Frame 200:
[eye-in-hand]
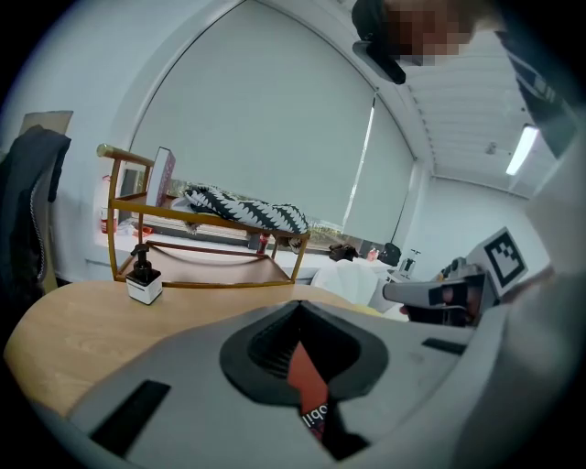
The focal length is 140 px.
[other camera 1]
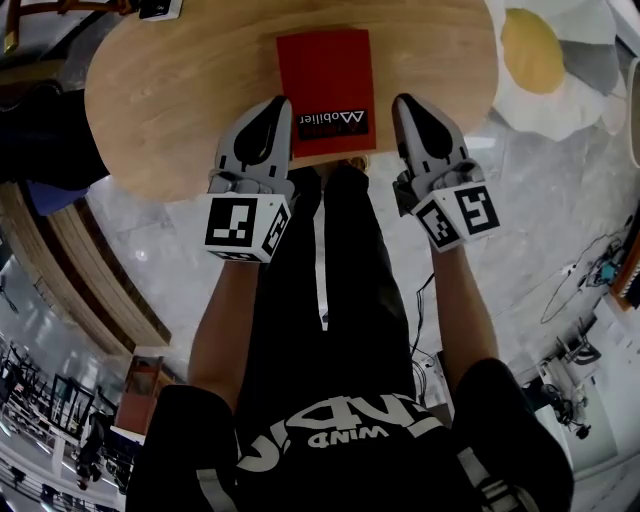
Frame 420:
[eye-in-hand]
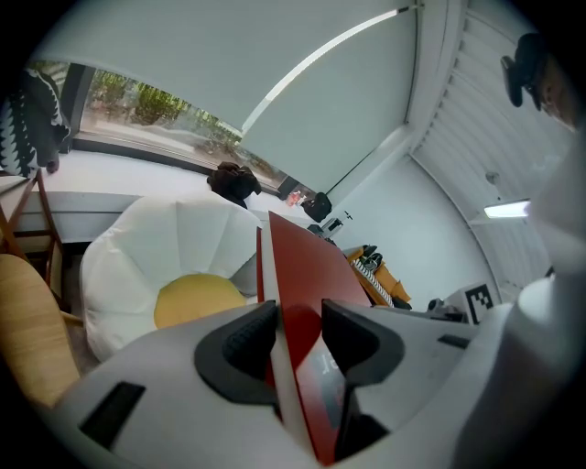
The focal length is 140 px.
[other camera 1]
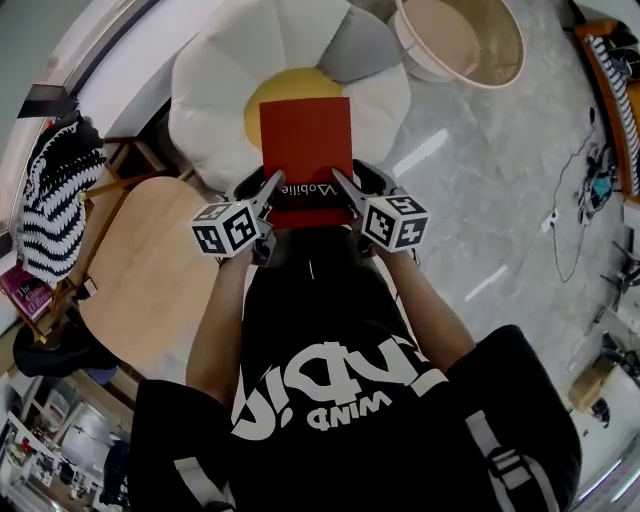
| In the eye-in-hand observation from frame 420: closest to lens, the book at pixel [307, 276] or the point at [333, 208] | the book at pixel [307, 276] |
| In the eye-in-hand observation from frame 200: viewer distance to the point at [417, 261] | 252.9 centimetres |
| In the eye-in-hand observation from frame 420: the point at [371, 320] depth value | 6.8 centimetres |
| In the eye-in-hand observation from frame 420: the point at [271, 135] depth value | 74.3 centimetres |
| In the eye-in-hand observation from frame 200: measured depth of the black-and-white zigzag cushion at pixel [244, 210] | 35.5 centimetres |
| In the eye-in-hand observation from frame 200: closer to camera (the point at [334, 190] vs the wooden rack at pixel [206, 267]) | the wooden rack at pixel [206, 267] |
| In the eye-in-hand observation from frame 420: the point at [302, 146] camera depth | 97.7 centimetres |
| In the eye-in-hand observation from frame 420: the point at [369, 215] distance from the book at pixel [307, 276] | 300.2 centimetres |
